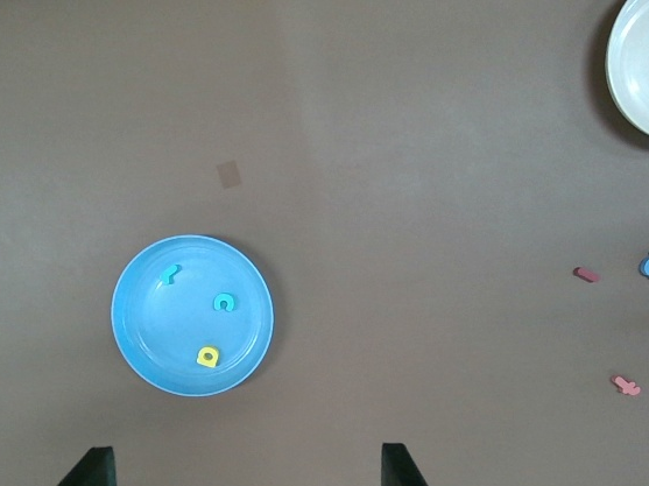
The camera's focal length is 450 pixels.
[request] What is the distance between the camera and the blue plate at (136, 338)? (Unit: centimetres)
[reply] around 56.4 centimeters
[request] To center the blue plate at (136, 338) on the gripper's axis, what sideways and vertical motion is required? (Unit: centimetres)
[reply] 16.9 centimeters to the left; 4.0 centimeters down
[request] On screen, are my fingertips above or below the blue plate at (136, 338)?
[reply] below
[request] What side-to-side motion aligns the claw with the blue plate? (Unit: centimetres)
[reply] 16.9 centimeters to the left
